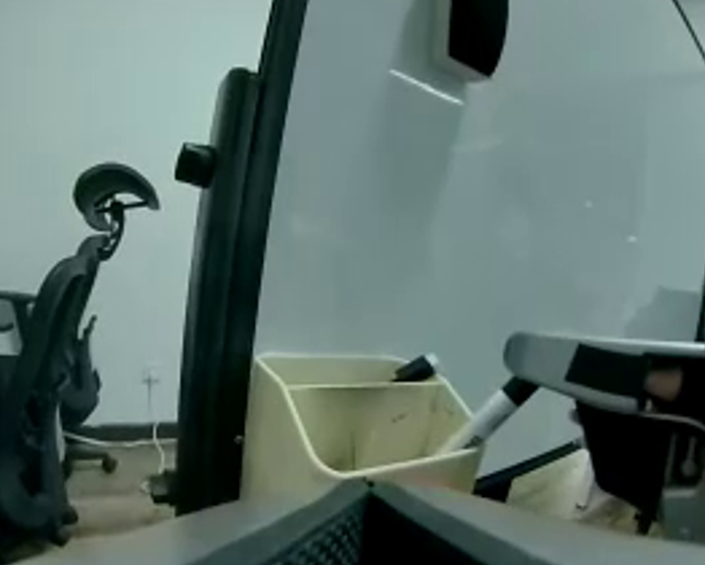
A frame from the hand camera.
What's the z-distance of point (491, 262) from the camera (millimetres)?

359 mm.

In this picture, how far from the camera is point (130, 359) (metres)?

1.841 m.

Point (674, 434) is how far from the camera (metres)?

0.168 m.

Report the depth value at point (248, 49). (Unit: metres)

1.904 m.

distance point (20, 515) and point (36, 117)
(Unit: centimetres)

156.4 cm.

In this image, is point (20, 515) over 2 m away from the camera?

No.

